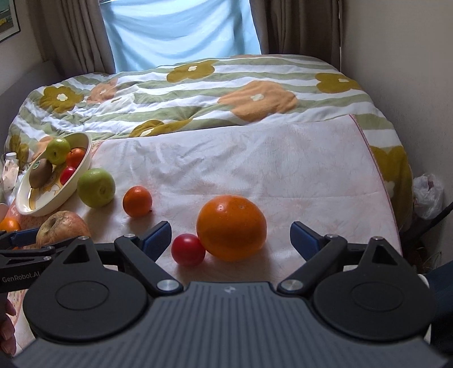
The large round orange near x=232, y=228 less wide than 10 cm? (Y/N) Y
Is it the green apple near x=96, y=187 or the large round orange near x=232, y=228 that's closer to the camera? large round orange
Please tell me the depth of the cream ceramic bowl as seen from the camera. Answer in cm. Number only. 27.8
